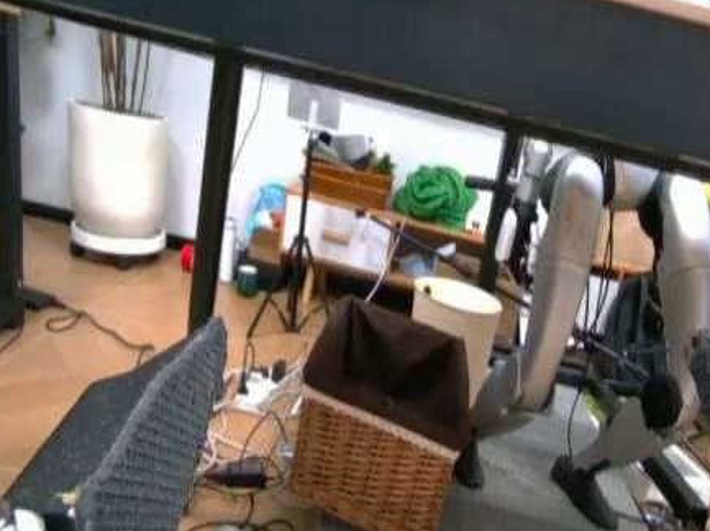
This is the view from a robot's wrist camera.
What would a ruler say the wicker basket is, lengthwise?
28.6 cm.
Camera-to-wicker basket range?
99.7 cm.
